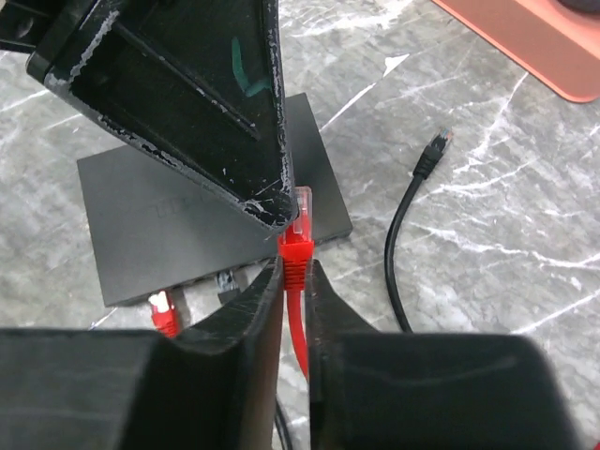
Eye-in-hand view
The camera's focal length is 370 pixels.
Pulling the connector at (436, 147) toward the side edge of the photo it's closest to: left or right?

right

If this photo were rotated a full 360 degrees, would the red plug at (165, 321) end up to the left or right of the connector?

left

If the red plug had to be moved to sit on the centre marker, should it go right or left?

right

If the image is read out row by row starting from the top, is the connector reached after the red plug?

no

